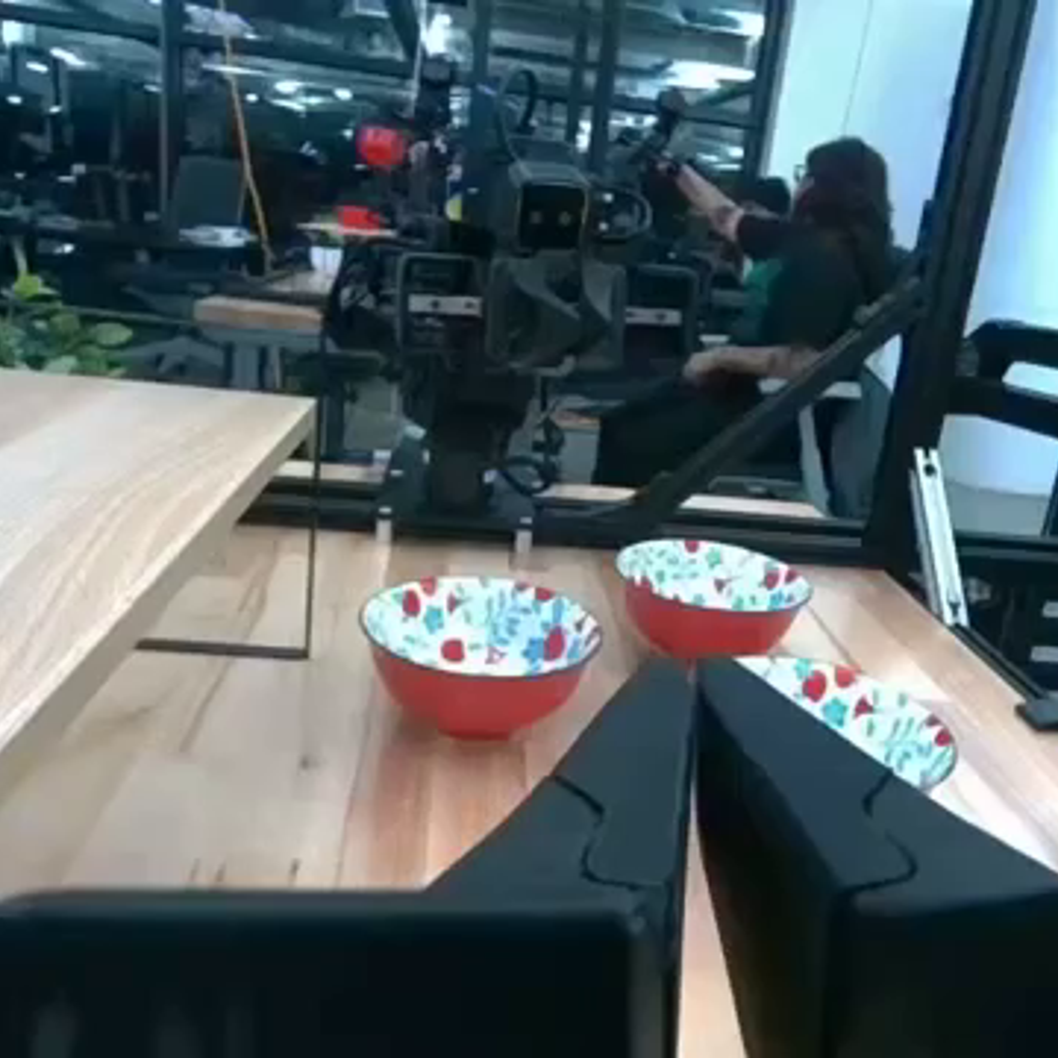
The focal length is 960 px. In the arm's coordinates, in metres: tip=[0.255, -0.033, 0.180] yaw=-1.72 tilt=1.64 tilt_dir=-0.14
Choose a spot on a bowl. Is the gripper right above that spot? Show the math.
Bowl: pixel (489, 642)
Where the gripper would land: below the image
Error right in the image ≈ -0.067 m
Error up in the image ≈ 0.389 m
Image right, in the arm's axes = (cos(yaw), sin(yaw)) = (cos(-1.72), sin(-1.72)) = (-0.149, -0.989)
Image up, in the arm's axes = (-sin(yaw), cos(yaw)) = (0.989, -0.149)
Move = error right × image right + error up × image up = -0.067 × (-0.149, -0.989) + 0.389 × (0.989, -0.149) = (0.395, 0.008) m
New position = tip + move = (0.255, -0.033) + (0.395, 0.008) = (0.650, -0.025) m
Distance to move = √(0.395² + 0.008²) = 0.395 m
Lined up (within 0.02 m)? 0.395 ≥ 0.02, so no
